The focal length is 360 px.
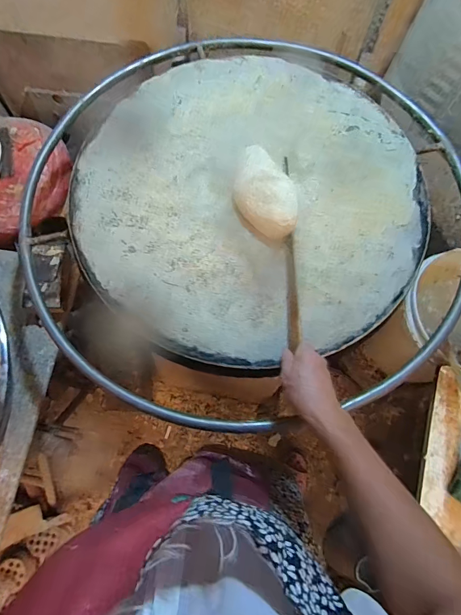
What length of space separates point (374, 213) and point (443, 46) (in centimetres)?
48.5

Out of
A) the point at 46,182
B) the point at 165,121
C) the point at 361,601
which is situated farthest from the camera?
the point at 46,182

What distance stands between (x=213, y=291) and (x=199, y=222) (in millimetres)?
129

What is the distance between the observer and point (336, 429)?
434mm

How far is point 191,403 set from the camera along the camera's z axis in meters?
1.361

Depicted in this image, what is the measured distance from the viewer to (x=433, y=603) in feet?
1.092

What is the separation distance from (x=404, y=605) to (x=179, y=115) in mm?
778

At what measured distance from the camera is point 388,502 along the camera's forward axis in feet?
1.260

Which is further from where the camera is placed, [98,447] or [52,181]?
[98,447]

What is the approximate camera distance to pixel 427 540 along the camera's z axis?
1.175ft

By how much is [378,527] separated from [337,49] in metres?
1.000

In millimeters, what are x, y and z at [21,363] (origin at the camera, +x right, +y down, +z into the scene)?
(-447, 117, 756)

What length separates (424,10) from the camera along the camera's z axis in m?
0.772

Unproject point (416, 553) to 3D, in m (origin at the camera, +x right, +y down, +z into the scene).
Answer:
(0.178, 0.236, 0.356)

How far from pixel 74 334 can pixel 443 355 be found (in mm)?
1251

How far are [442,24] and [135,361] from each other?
3.987 ft

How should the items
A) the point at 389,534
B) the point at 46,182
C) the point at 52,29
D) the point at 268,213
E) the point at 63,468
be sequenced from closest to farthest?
1. the point at 389,534
2. the point at 268,213
3. the point at 46,182
4. the point at 52,29
5. the point at 63,468

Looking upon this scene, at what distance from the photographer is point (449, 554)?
34.7cm

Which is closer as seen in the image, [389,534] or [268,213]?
[389,534]

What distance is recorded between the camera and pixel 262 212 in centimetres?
58.1

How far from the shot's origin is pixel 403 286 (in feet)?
1.961

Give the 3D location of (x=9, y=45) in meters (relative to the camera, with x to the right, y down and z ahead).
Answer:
(-0.632, -0.752, 0.983)

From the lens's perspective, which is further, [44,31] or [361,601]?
[44,31]
